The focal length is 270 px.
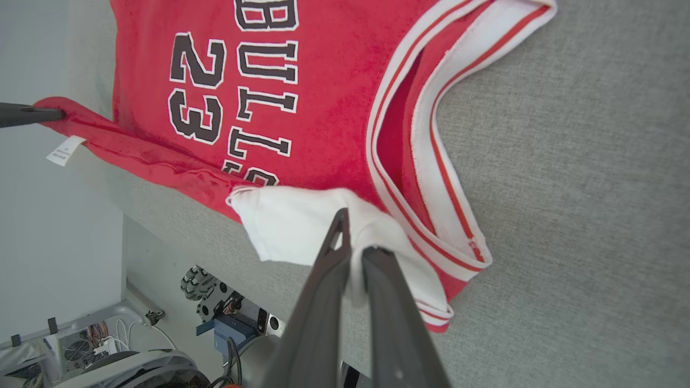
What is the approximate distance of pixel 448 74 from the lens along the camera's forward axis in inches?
5.31

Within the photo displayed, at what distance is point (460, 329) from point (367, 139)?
4.91 inches

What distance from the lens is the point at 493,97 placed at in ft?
0.44

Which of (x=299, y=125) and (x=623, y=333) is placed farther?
(x=299, y=125)

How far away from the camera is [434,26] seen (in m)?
0.13

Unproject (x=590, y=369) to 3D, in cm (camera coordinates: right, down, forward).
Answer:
(12.5, 9.1, 12.8)

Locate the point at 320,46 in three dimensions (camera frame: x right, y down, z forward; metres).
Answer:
(-0.015, -0.094, 0.170)

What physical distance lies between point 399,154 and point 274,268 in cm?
13.5

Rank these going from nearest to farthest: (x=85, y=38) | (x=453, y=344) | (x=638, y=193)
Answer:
(x=638, y=193), (x=453, y=344), (x=85, y=38)

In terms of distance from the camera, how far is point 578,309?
0.417 ft

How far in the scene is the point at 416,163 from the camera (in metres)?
0.15

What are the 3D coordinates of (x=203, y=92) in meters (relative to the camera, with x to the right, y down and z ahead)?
(-0.123, -0.087, 0.229)

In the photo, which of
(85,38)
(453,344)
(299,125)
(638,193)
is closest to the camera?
(638,193)

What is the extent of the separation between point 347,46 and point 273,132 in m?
0.08

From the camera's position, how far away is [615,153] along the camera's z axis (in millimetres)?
115

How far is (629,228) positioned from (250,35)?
0.26m

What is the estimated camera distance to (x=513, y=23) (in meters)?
0.12

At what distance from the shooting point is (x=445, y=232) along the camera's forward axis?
0.482 feet

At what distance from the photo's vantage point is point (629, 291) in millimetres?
117

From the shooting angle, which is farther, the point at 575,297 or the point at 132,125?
the point at 132,125

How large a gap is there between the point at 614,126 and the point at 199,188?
0.866 ft

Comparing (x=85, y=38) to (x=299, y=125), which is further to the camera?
(x=85, y=38)

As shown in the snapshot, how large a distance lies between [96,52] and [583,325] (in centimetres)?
51.7
